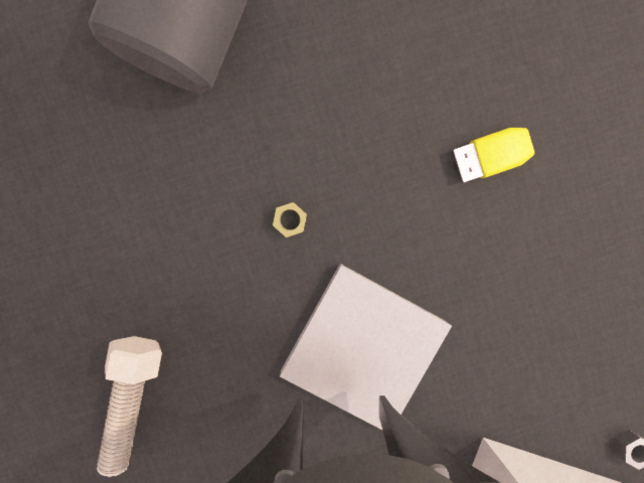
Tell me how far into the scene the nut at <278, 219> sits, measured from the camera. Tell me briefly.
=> The camera is separated from the nut at <278, 219> by 15.4 centimeters.
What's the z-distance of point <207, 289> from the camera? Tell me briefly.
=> From the viewpoint of this photo, point <207, 289> is 16.2 centimeters away.
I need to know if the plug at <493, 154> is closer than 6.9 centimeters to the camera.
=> no
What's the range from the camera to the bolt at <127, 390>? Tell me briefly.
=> The bolt at <127, 390> appears at a camera distance of 14.9 centimeters.
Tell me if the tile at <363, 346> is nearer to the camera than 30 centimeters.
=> yes
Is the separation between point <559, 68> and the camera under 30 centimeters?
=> yes
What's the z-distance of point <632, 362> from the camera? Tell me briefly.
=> Relative to the camera, point <632, 362> sits at a depth of 17.0 centimeters.
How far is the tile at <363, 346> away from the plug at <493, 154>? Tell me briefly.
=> The distance separating the tile at <363, 346> and the plug at <493, 154> is roughly 9.7 centimeters.
